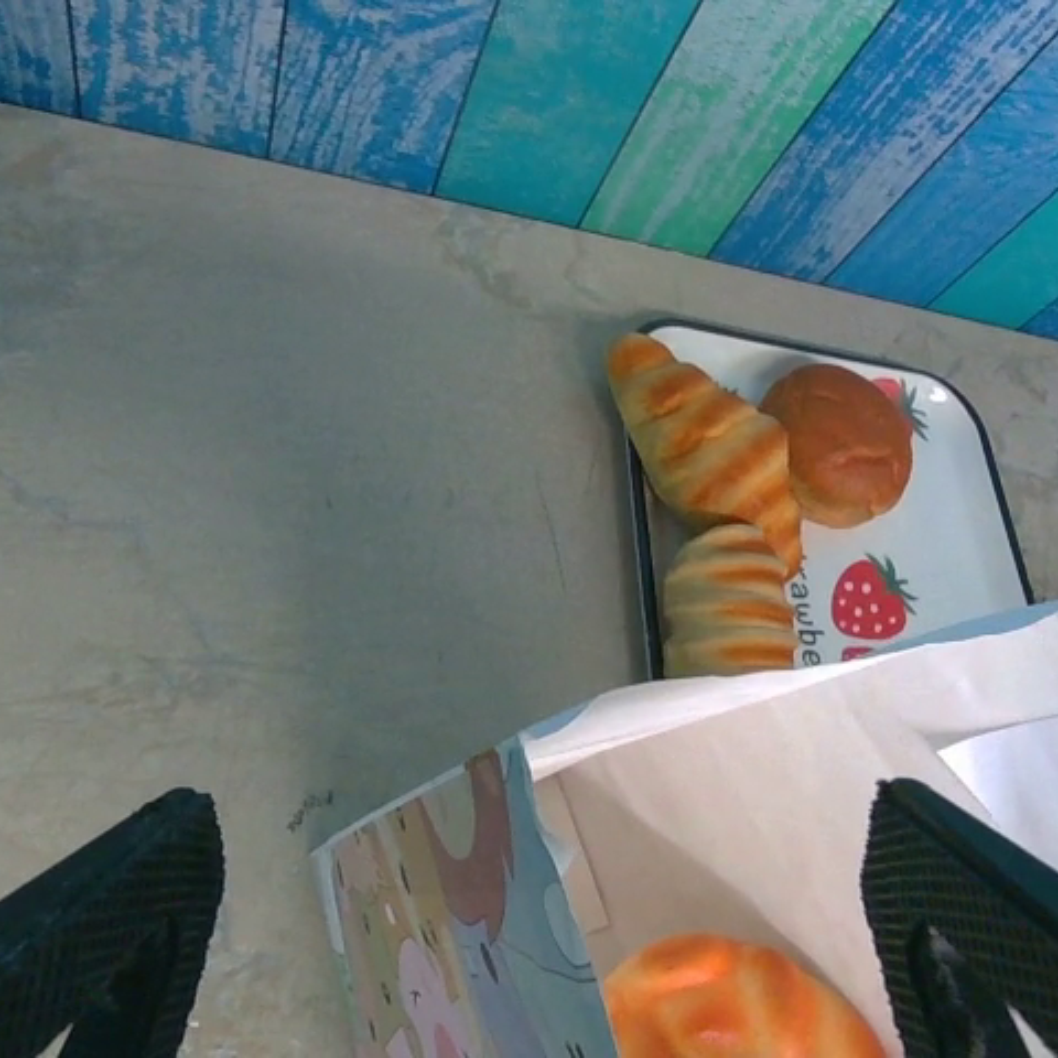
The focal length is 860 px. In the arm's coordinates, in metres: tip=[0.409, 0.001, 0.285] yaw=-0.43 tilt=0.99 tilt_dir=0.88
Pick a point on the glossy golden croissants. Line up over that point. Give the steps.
Glossy golden croissants: pixel (708, 441)
Where the gripper would land: (501, 843)
Error right in the picture ≈ 0.168 m
Error up in the picture ≈ 0.217 m
Picture right, in the arm's axes = (cos(yaw), sin(yaw)) = (cos(-0.43), sin(-0.43)) = (0.909, -0.417)
Picture up, in the arm's axes = (-sin(yaw), cos(yaw)) = (0.417, 0.909)
Move = error right × picture right + error up × picture up = 0.168 × (0.909, -0.417) + 0.217 × (0.417, 0.909) = (0.243, 0.127) m
New position = tip + move = (0.409, 0.001) + (0.243, 0.127) = (0.652, 0.128) m
Length of the move = √(0.243² + 0.127²) = 0.274 m
Already lined up (within 0.02 m)? 0.274 ≥ 0.02, so no
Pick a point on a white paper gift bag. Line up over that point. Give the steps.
White paper gift bag: pixel (776, 796)
Where the gripper would land: (501, 843)
Error right in the picture ≈ 0.120 m
Error up in the picture ≈ 0.030 m
Picture right, in the arm's axes = (cos(yaw), sin(yaw)) = (cos(-0.43), sin(-0.43)) = (0.909, -0.417)
Picture up, in the arm's axes = (-sin(yaw), cos(yaw)) = (0.417, 0.909)
Move = error right × picture right + error up × picture up = 0.120 × (0.909, -0.417) + 0.030 × (0.417, 0.909) = (0.122, -0.023) m
New position = tip + move = (0.409, 0.001) + (0.122, -0.023) = (0.531, -0.022) m
Length of the move = √(0.122² + (-0.023)²) = 0.124 m
Already lined up (within 0.02 m)? 0.124 ≥ 0.02, so no
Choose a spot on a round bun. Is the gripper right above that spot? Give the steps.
Round bun: pixel (840, 441)
Where the gripper would land: (501, 843)
Error right in the picture ≈ 0.254 m
Error up in the picture ≈ 0.238 m
Picture right, in the arm's axes = (cos(yaw), sin(yaw)) = (cos(-0.43), sin(-0.43)) = (0.909, -0.417)
Picture up, in the arm's axes = (-sin(yaw), cos(yaw)) = (0.417, 0.909)
Move = error right × picture right + error up × picture up = 0.254 × (0.909, -0.417) + 0.238 × (0.417, 0.909) = (0.330, 0.110) m
New position = tip + move = (0.409, 0.001) + (0.330, 0.110) = (0.739, 0.111) m
Length of the move = √(0.330² + 0.110²) = 0.348 m
Lined up (within 0.02 m)? 0.348 ≥ 0.02, so no
